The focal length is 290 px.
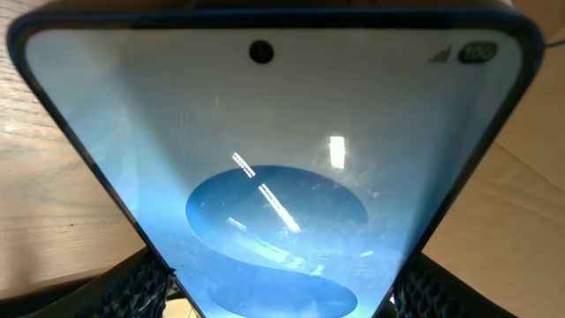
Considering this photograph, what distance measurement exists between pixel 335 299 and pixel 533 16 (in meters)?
0.628

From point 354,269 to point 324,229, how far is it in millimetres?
20

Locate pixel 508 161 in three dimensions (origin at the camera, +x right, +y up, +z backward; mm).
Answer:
(500, -4, -633)

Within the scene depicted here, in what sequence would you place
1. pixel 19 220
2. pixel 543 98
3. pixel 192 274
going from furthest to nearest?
pixel 543 98
pixel 19 220
pixel 192 274

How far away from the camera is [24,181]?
8.12 inches

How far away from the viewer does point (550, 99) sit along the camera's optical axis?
23.17 inches

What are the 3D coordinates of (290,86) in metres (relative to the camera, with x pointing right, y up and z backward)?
(0.001, 0.013, -0.052)

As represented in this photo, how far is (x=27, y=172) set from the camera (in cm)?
20.4

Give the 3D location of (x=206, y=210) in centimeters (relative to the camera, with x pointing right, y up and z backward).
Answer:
(-2.0, -1.3, -7.2)

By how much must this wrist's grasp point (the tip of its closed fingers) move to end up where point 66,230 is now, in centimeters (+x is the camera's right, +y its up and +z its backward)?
(-19.9, -3.2, -16.5)

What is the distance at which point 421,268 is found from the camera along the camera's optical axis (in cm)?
7.7

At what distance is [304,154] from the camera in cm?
6.1

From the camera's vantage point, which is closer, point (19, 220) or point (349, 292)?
point (349, 292)

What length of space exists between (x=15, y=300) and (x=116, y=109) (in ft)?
1.201

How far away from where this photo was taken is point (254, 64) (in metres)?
0.050

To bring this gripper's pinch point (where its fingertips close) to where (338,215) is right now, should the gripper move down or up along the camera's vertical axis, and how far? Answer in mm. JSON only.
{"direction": "up", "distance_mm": 20}

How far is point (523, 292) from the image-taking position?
0.606 metres

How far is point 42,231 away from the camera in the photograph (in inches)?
9.69

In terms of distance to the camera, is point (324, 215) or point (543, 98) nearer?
point (324, 215)

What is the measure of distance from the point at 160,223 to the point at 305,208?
3.9cm

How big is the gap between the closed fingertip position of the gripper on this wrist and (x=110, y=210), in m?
0.243

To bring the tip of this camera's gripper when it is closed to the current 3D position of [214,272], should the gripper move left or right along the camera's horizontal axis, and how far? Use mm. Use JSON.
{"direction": "left", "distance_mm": 21}

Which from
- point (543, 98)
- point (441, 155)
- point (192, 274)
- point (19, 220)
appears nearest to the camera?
point (441, 155)

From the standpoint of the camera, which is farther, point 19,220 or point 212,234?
point 19,220

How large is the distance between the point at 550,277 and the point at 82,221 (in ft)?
2.663

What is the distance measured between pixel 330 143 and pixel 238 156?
2.0cm

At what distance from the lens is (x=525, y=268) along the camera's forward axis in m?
0.605
